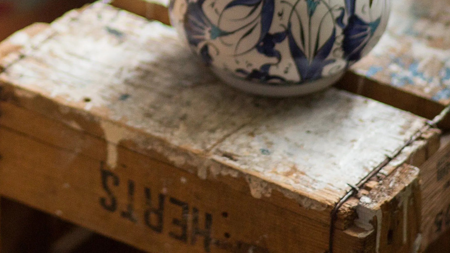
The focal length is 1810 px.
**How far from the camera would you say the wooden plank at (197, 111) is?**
Maybe 40.7 inches.

